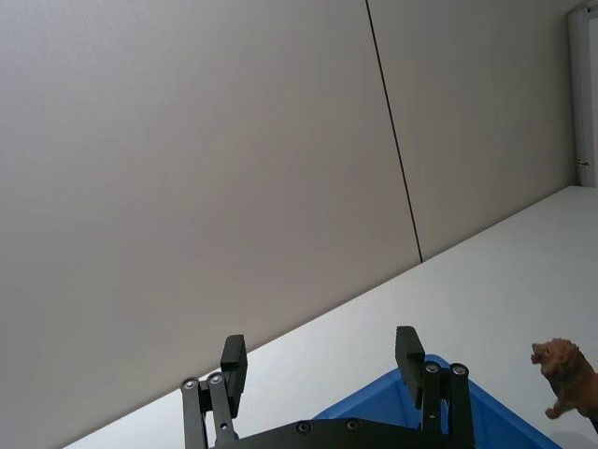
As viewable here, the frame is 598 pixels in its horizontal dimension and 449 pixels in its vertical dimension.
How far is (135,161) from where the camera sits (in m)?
0.474

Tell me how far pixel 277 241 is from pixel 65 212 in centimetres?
28.6

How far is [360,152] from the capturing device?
60.4 cm

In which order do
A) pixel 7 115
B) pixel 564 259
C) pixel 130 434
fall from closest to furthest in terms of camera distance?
pixel 7 115 → pixel 130 434 → pixel 564 259

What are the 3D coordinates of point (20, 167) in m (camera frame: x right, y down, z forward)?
(-0.328, -0.059, 0.426)

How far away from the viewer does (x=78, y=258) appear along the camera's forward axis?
466mm

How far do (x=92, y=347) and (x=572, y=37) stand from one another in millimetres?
1001

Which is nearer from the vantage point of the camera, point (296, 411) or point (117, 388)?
point (296, 411)

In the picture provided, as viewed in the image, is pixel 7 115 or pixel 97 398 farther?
pixel 97 398

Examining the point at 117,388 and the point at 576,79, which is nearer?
the point at 117,388

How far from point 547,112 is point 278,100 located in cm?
58.9

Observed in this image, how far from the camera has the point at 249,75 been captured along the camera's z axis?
514mm

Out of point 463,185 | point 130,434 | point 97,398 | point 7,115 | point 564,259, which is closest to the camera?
point 7,115

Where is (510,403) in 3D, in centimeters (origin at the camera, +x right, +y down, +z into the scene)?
(21.5, 18.9, 37.2)

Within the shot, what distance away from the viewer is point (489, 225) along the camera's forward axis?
2.474ft

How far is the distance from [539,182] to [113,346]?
863 mm

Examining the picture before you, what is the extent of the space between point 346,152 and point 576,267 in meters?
0.390

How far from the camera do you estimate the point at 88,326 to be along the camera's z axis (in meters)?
0.482

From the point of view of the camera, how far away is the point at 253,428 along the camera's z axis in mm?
428

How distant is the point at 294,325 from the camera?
1.985 feet

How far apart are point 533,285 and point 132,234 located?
0.570m

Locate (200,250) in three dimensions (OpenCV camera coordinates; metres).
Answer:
(-0.143, 0.045, 0.526)

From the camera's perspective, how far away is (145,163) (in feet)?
1.571
